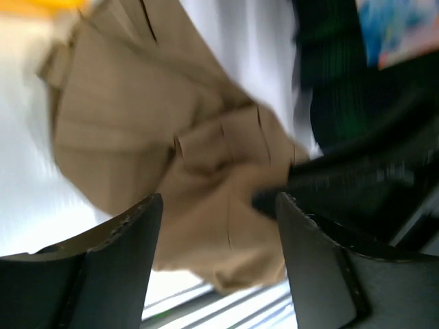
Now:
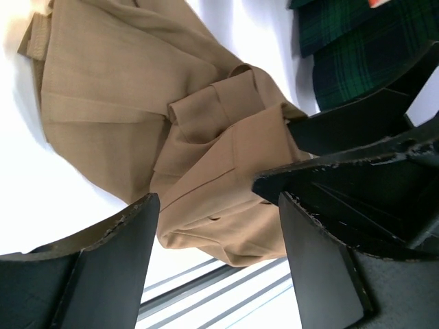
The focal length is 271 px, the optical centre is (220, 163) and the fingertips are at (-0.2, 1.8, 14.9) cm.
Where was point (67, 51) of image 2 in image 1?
[85, 80]
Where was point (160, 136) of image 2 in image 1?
[164, 165]
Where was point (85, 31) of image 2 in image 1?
[104, 64]
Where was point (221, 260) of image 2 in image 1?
[212, 284]
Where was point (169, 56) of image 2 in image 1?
[180, 89]
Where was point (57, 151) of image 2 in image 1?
[65, 174]
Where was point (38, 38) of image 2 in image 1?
[59, 67]
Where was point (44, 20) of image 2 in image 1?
[66, 50]
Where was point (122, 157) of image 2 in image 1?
[125, 183]
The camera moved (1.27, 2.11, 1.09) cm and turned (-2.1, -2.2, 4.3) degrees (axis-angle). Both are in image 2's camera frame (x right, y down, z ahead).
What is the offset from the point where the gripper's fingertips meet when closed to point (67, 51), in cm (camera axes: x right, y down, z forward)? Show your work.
In image 1: (85, 80)
Lens distortion: small
Without the rotation = (85, 80) rotated by (2.1, 2.2, -4.3) degrees = (90, 81)
Shift in y = 81 − 51 = 30 px
Pixels from centre = 81 − 163 = -82 px
Depth = (focal length × move down − pixels from centre × move ahead) / shift = (271 × 2.11 − (-82) × 1.09) / 30 = (571.81 − (-89.38)) / 30 = 661.19 / 30 = 22.0 cm
Right of the camera = (x − centre x) × depth / focal length = (67 − 220) × 22.0 / 271 = -12.4 cm
Down from the camera = (y − centre y) × depth / focal length = (51 − 163) × 22.0 / 271 = -9.1 cm
Offset = (right, down, depth) − fingertips = (-12.4, -9.1, 22.0) − (-0.2, 1.8, 14.9) = (-12.2, -10.9, 7.1) cm
Between the fingers? no
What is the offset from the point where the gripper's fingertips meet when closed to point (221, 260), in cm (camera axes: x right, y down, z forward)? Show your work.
In image 1: (212, 284)
Lens distortion: small, but the shift is too small to rely on once the turn is undone
Depth by eye ≈ 31.7 cm
Right of the camera = (x − centre x) × depth / focal length = (221 − 220) × 31.7 / 271 = 0.1 cm
Down from the camera = (y − centre y) × depth / focal length = (260 − 163) × 31.7 / 271 = 11.3 cm
Offset = (right, down, depth) − fingertips = (0.1, 11.3, 31.7) − (-0.2, 1.8, 14.9) = (0.3, 9.5, 16.8) cm
Between the fingers? no
